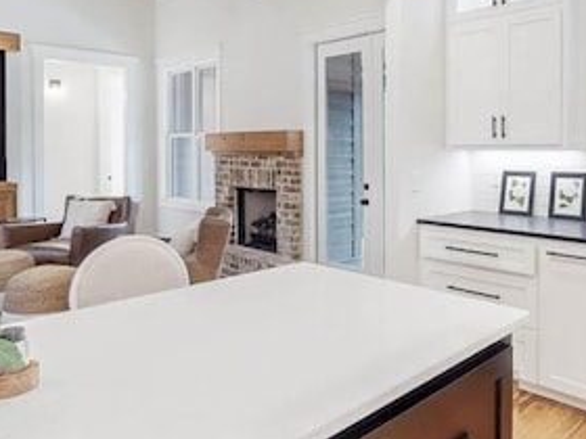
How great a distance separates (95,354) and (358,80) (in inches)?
141

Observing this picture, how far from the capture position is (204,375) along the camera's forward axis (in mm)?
1217

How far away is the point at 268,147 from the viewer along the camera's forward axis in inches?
202

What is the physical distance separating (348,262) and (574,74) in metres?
2.49

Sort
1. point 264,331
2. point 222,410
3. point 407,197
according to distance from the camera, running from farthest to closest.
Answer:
point 407,197, point 264,331, point 222,410

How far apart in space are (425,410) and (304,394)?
0.28 meters

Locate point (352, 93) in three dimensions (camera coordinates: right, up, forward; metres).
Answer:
(0.52, 1.07, 4.57)

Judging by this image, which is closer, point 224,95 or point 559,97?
point 559,97

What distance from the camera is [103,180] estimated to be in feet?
27.5

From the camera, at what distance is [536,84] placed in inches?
121

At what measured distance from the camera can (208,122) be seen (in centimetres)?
650

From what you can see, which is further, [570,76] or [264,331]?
[570,76]

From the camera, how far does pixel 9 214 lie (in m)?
6.13

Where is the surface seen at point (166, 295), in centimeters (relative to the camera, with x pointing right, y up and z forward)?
(-36, -22, 185)

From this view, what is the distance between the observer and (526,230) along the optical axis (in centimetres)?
294

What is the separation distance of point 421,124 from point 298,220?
183 centimetres

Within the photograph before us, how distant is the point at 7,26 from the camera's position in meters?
6.12

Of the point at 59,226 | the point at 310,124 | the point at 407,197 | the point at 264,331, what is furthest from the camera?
the point at 59,226

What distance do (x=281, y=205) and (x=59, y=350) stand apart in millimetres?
3900

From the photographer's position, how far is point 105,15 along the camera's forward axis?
22.0 ft

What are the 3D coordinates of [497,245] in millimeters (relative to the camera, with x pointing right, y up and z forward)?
(1190, -147, 3096)

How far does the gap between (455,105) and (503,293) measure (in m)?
1.28

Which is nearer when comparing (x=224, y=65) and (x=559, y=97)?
(x=559, y=97)
